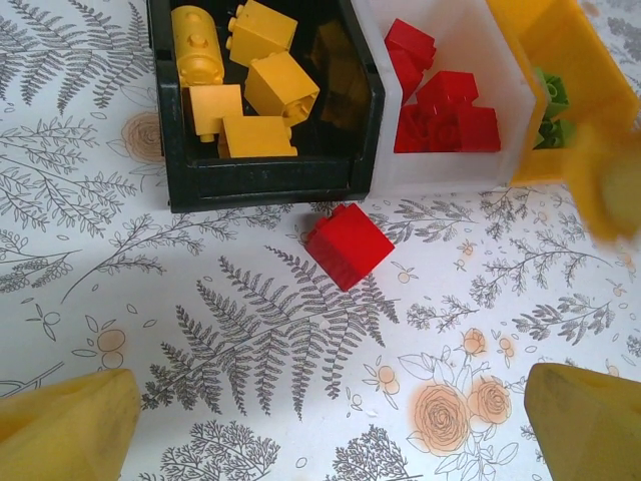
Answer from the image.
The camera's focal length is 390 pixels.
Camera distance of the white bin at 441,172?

264 millimeters

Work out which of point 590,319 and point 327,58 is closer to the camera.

Point 327,58

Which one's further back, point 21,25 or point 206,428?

Point 21,25

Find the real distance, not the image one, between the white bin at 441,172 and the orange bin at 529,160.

80 millimeters

